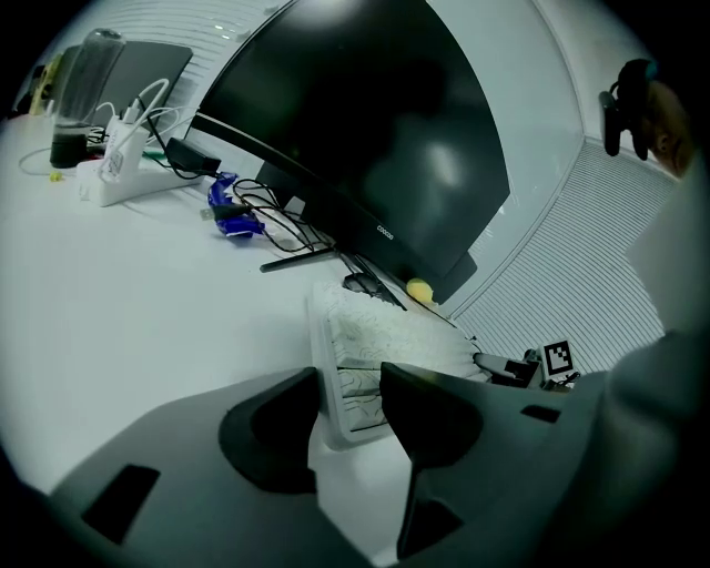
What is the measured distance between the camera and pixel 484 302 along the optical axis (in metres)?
0.759

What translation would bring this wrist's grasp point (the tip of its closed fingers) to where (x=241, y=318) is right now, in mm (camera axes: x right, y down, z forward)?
(-101, -23, 13)

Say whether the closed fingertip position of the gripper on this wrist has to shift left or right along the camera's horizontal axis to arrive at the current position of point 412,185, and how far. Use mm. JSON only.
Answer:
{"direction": "right", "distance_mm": 90}

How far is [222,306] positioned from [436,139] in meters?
0.361

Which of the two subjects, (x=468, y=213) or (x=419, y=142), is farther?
(x=468, y=213)

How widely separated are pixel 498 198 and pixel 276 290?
23.05 inches

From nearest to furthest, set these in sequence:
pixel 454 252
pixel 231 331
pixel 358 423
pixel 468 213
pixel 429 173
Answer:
pixel 358 423
pixel 231 331
pixel 429 173
pixel 468 213
pixel 454 252

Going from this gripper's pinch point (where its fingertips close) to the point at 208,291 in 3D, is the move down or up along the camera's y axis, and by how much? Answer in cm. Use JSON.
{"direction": "up", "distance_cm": 4.6}

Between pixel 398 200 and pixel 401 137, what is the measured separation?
0.321ft

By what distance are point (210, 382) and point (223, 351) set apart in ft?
0.079

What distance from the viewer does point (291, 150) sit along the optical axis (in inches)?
6.19

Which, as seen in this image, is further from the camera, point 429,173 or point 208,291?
point 429,173

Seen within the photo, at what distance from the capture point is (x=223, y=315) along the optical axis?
0.114m

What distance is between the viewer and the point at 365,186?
22.1cm

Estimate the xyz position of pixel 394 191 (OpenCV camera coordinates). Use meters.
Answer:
(0.065, -0.146, 0.243)

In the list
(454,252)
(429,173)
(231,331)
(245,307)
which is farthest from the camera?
(454,252)

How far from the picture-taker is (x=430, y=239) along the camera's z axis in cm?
34.8

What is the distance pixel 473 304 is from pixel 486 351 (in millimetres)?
263

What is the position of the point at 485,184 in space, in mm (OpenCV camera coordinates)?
(317, -237, 306)

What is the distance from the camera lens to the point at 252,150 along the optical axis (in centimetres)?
13.9

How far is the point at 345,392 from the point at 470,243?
0.522 meters

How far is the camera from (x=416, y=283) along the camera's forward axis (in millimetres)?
511

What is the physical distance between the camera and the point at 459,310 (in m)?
0.833

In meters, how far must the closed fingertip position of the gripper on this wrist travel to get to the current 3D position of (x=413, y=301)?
0.446

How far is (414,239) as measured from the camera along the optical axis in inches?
12.86

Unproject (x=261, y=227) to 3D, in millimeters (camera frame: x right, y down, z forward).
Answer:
(-112, -67, 184)

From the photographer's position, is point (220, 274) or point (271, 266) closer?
point (220, 274)
